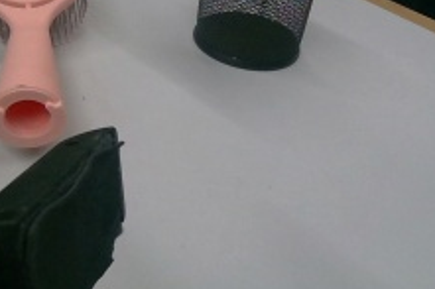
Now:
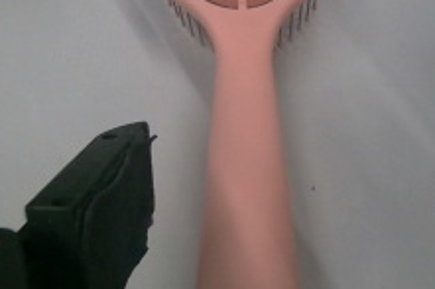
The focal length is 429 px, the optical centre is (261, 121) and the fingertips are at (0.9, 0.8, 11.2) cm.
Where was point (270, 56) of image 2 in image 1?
[48, 31]
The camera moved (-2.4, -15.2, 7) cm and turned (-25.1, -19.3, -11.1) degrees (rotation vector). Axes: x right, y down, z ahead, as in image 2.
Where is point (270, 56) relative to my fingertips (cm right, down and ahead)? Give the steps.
Same point in image 1: (48, 31)
Lens distortion: small
With the camera's turn undone = (48, 31) rotated by (25.1, 19.3, 11.1) degrees = (224, -212)
Disparity in y = -212 - 56 = -268 px
Pixels from centre = -212 - 121 = -333 px
Depth = (focal length * move down - pixels from centre * move ahead) / disparity = (429 * (-15.2) - (-333) * 7) / (-268) = (-6520.8 - (-2331)) / (-268) = -4189.8 / (-268) = 15.6 cm
Right of the camera = (x - centre x) * depth / focal length = (270 - 261) * 15.6 / 429 = 0.3 cm
Down from the camera = (y - centre y) * depth / focal length = (56 - 121) * 15.6 / 429 = -2.4 cm
Offset = (right, down, depth) - fingertips = (0.3, -2.4, 15.6) - (0.9, 0.8, 11.2) = (-0.6, -3.2, 4.4) cm
Between the fingers? no
